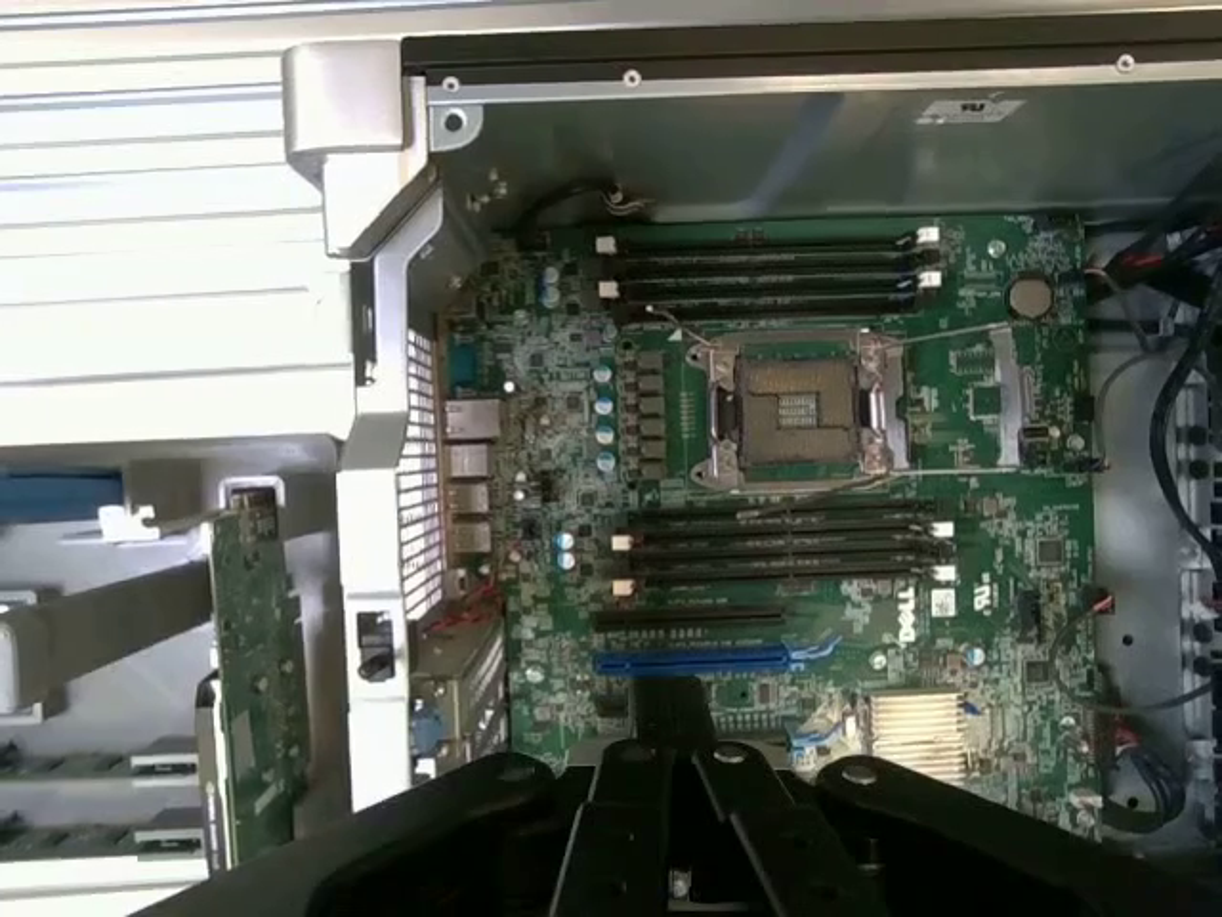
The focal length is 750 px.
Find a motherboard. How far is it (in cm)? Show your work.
Location: (770, 459)
Opposite edges: (766, 222), (772, 744)
Size in the image = √((772 - 766)² + (744 - 222)²) = 522 px
Real size ≈ 24.9 cm
Distance = focal length · real size / size in the image = 750 · 24.9 / 522 = 35.8 cm
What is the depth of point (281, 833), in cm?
33.7
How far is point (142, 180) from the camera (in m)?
0.380
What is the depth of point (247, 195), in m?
0.380
